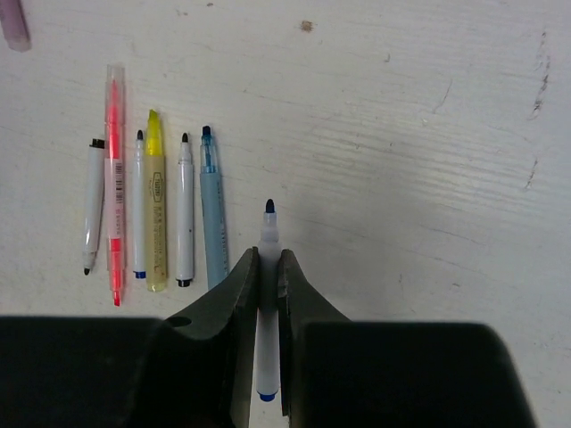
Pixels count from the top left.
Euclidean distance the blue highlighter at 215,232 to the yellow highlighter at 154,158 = 6 cm
